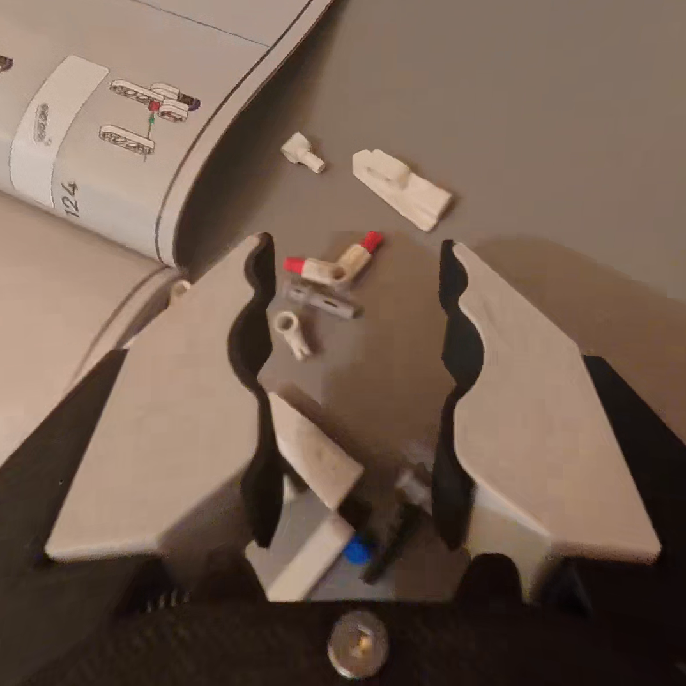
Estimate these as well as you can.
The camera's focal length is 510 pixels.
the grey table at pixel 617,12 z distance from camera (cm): 18
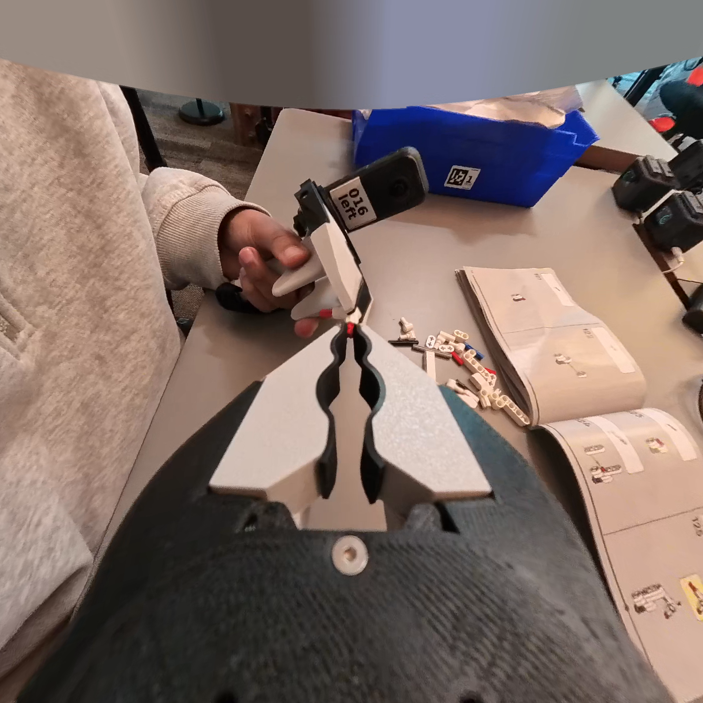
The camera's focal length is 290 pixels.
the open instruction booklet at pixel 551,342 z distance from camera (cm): 29
